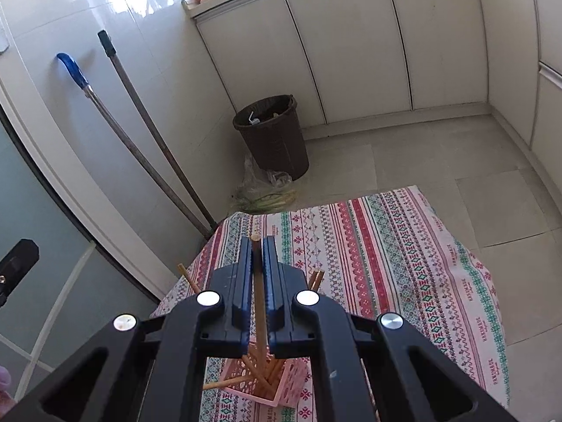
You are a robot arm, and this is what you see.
Q1. Is the dark waste bin more than 3 inches wide, edge to edge?
A1. Yes

Q2. Which sits in front relative to the camera, the cloth at [384, 253] or the dark waste bin?
A2. The nearer one is the cloth.

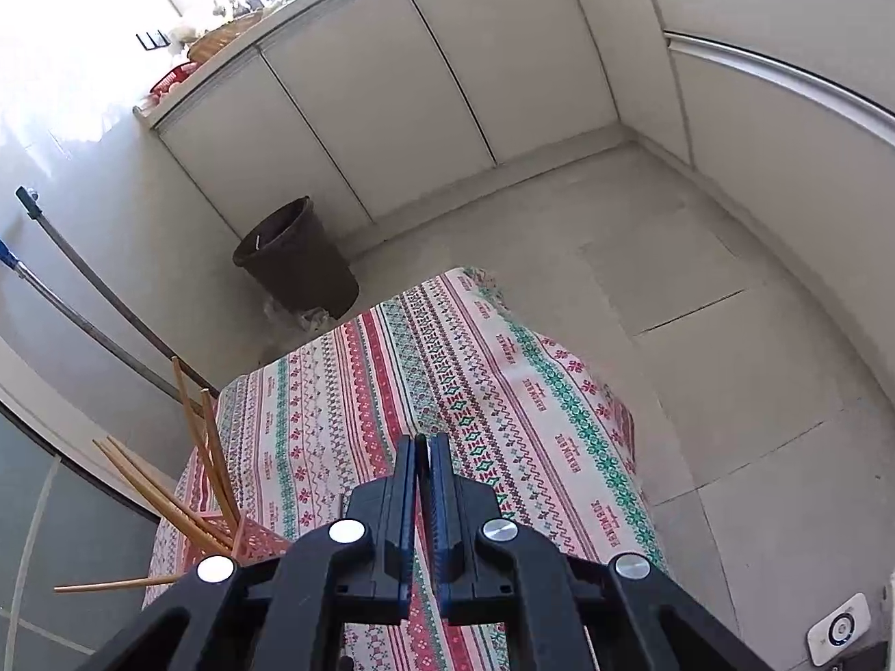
Q3. Is the dark bin more than 4 inches wide, edge to edge?
A3. Yes

Q4. Which sits in front relative to the camera, the dark bin or the chopstick at [150, 581]?
A4. The nearer one is the chopstick.

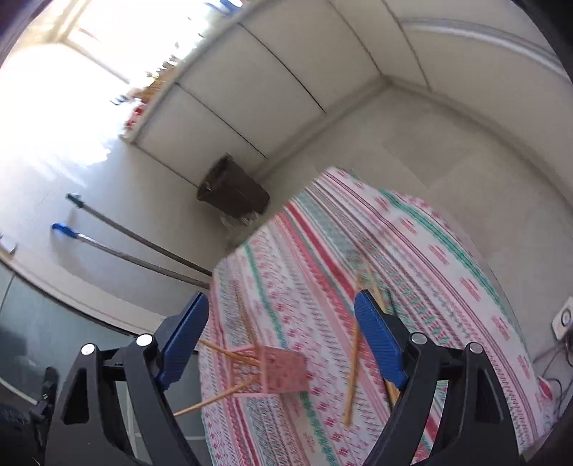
Q5. Which sits in front relative to the camera, the wooden chopstick at [235, 389] or the dark bin?
A5. The nearer one is the wooden chopstick.

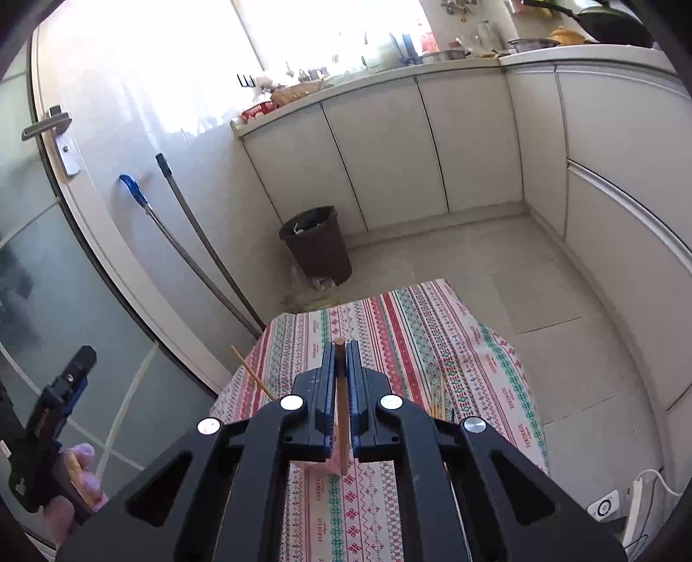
Q6. Which sits in front relative to the camera, the basket at [263, 108] or the cloth?
A6. The nearer one is the cloth.

